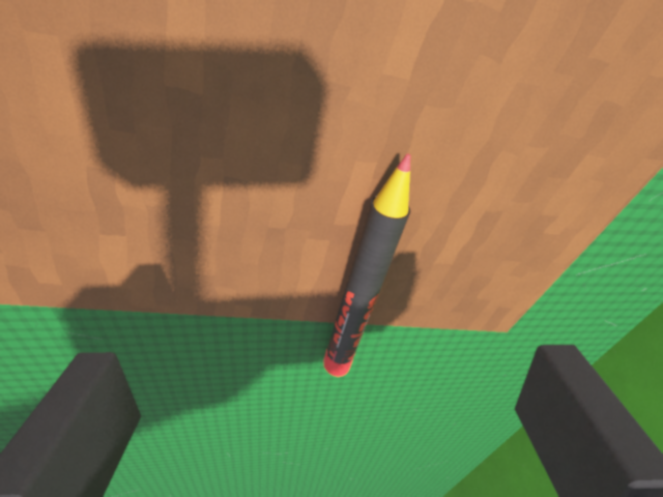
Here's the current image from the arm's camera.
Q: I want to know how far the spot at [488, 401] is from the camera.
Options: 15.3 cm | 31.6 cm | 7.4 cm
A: 31.6 cm
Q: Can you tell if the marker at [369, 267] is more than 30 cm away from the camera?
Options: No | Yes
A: No
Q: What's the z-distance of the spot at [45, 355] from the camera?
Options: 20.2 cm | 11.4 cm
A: 20.2 cm
